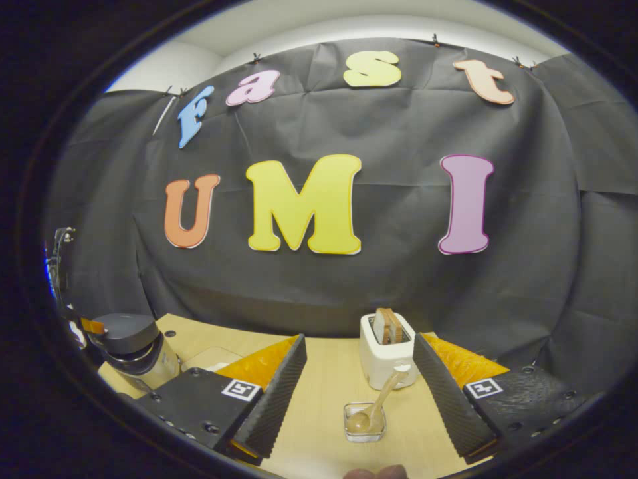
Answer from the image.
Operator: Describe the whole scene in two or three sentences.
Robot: A wide, round fisheye view shows a light wooden table in front of a dark cloth backdrop decorated with colourful letters. A white toaster and a small container with a spoon-like utensil sit on the table, with the open jaws of a black and orange gripper on either side. A dark-lidded container stands at the left.
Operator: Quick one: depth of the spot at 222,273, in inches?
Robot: 28.0 in
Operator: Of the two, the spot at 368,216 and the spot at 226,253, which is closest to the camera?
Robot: the spot at 368,216
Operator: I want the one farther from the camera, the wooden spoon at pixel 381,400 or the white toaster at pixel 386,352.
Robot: the white toaster
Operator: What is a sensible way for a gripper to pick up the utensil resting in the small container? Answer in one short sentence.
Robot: Grip it gently by its raised handle and lift it straight up so the container doesn't tip.
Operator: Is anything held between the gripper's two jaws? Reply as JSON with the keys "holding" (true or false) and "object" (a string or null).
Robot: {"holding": false, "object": null}
